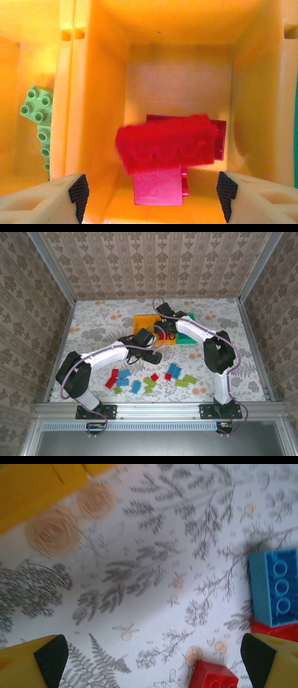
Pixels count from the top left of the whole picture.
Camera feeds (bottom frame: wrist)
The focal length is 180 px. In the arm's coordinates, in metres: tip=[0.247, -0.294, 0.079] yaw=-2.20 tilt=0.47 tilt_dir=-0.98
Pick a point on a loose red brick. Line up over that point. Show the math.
Loose red brick: at (214, 676)
Where the gripper would land: (140, 615)
Offset right in the picture ≈ 0.061 m
Offset up in the picture ≈ -0.051 m
Picture right, in the arm's axes = (cos(yaw), sin(yaw)) = (cos(-2.20), sin(-2.20)) = (-0.589, -0.808)
Picture up, in the arm's axes = (-sin(yaw), cos(yaw)) = (0.808, -0.589)
Move = offset right * picture right + offset up * picture up = 0.061 * (-0.589, -0.808) + (-0.051) * (0.808, -0.589) = (-0.077, -0.019) m
New position = tip + move = (0.247, -0.294) + (-0.077, -0.019) = (0.170, -0.313) m
Length of the move = sqrt((-0.077)^2 + (-0.019)^2) = 0.079 m
Lined up before the move (within 0.02 m)? 0.079 >= 0.02, so no
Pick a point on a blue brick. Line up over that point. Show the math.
Blue brick: at (275, 590)
Where the gripper would land: (140, 615)
Offset right in the picture ≈ 0.113 m
Offset up in the picture ≈ 0.020 m
Picture right, in the arm's axes = (cos(yaw), sin(yaw)) = (cos(-2.20), sin(-2.20)) = (-0.589, -0.808)
Picture up, in the arm's axes = (-sin(yaw), cos(yaw)) = (0.808, -0.589)
Move = offset right * picture right + offset up * picture up = 0.113 * (-0.589, -0.808) + 0.020 * (0.808, -0.589) = (-0.050, -0.103) m
New position = tip + move = (0.247, -0.294) + (-0.050, -0.103) = (0.197, -0.397) m
Length of the move = sqrt((-0.050)^2 + (-0.103)^2) = 0.114 m
Lined up before the move (within 0.02 m)? 0.114 >= 0.02, so no
